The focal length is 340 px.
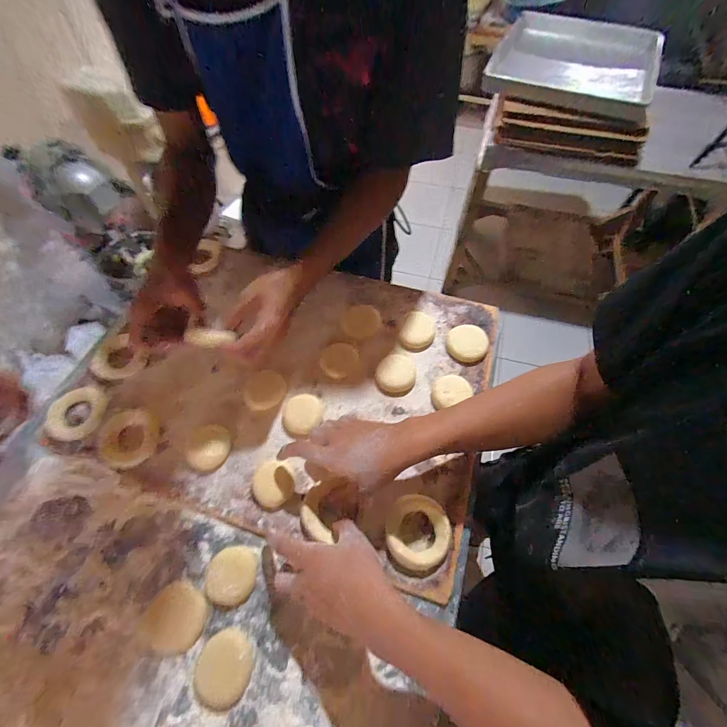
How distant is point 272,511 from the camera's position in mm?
428

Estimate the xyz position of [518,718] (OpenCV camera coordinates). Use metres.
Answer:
(0.113, 0.259, 0.248)

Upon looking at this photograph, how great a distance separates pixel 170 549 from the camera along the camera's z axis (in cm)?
41.8

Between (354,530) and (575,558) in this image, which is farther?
(354,530)

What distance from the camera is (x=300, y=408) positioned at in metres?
0.486

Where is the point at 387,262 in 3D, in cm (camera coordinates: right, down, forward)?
(5.3, -22.8, 76.9)

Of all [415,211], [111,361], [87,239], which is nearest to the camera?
[111,361]

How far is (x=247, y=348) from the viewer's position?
0.425 metres

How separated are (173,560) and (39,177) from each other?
55.29 inches

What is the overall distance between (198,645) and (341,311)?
450 mm

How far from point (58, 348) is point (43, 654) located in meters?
1.578

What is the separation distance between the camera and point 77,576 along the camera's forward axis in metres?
0.404

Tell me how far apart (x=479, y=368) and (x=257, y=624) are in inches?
16.87

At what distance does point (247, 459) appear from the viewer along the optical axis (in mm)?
455

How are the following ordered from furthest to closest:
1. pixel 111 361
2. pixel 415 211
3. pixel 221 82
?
pixel 415 211 > pixel 111 361 > pixel 221 82

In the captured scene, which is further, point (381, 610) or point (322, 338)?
point (322, 338)

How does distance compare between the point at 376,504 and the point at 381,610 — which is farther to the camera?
the point at 376,504

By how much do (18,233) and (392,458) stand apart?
5.522ft

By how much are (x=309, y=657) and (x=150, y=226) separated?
1.613 meters

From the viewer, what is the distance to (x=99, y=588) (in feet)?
1.311

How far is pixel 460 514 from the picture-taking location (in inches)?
16.48

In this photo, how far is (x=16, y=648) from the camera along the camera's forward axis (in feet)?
1.213

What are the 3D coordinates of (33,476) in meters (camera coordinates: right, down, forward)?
(-0.436, 0.149, 0.449)
